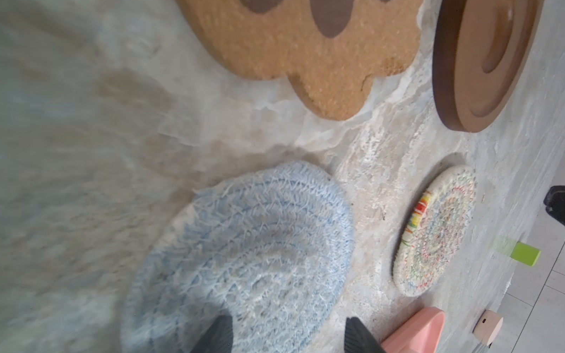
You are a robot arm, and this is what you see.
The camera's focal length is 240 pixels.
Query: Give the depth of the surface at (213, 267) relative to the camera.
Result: 0.085m
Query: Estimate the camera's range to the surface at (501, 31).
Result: 0.154m
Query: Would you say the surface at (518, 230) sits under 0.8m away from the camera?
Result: yes
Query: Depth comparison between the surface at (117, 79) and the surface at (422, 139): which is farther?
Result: the surface at (422, 139)
